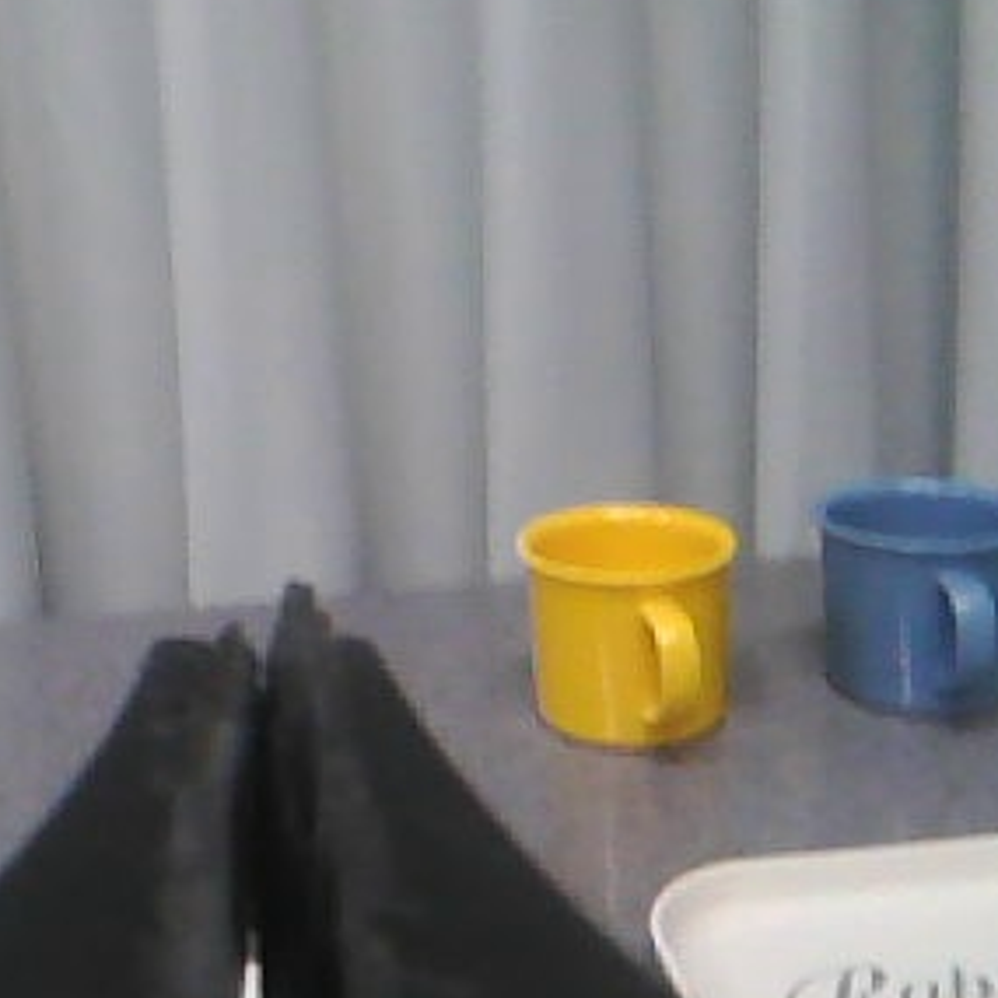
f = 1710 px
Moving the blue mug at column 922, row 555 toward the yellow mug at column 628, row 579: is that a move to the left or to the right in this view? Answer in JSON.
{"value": "left"}
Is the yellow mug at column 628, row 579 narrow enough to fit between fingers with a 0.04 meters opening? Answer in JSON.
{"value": false}
